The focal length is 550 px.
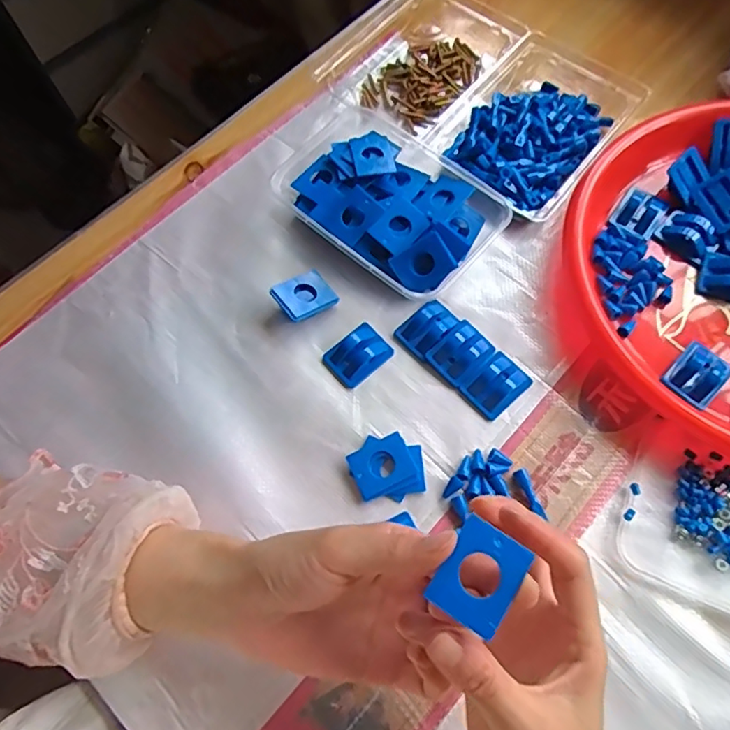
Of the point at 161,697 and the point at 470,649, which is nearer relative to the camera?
the point at 470,649

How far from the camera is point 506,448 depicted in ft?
1.28

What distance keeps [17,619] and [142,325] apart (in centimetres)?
21.8

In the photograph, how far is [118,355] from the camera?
416 mm

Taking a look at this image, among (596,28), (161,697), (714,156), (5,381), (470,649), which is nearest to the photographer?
(470,649)

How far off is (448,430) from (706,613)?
0.633ft

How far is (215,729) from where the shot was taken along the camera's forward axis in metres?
0.33

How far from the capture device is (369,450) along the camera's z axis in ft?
1.26

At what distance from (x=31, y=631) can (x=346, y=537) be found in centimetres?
16.8

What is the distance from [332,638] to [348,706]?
0.273 feet

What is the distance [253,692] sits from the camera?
0.34 m

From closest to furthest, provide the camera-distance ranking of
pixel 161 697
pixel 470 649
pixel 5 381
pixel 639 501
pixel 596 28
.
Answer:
pixel 470 649 < pixel 161 697 < pixel 639 501 < pixel 5 381 < pixel 596 28

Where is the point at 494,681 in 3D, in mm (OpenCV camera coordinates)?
(54, 132, 234)

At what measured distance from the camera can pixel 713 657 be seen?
0.34 meters

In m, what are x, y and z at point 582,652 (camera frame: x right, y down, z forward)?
(0.099, 0.131, 0.255)

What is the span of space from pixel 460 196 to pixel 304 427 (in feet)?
0.70

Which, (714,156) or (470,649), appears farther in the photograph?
(714,156)

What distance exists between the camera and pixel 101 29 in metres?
1.07

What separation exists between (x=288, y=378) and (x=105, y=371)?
137 millimetres

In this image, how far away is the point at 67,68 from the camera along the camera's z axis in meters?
1.10

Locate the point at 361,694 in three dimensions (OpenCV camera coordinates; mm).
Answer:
(-2, 196, 333)

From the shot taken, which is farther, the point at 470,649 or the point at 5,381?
the point at 5,381

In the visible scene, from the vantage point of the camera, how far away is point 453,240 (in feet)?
1.37
